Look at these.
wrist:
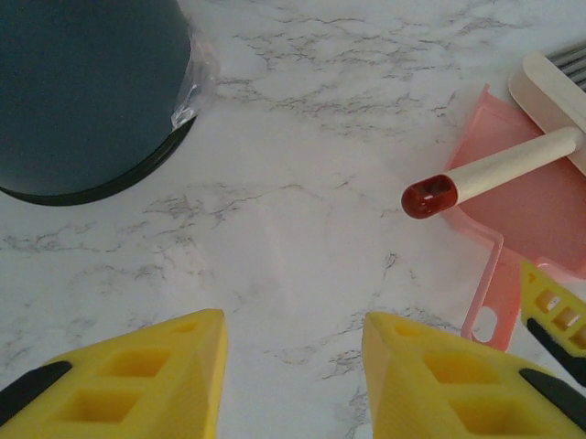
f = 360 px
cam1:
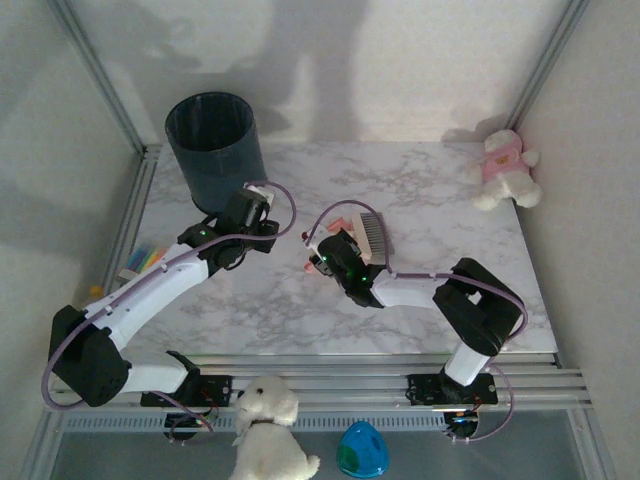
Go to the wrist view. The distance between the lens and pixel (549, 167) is twenty-nine centimetres.
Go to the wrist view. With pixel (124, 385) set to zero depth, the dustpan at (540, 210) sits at twenty-one centimetres.
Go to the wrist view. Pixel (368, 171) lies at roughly thirty centimetres from the camera.
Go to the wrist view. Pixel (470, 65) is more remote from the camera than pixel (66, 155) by seven centimetres.
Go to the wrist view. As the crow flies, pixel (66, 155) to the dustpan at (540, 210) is thirty-five centimetres.
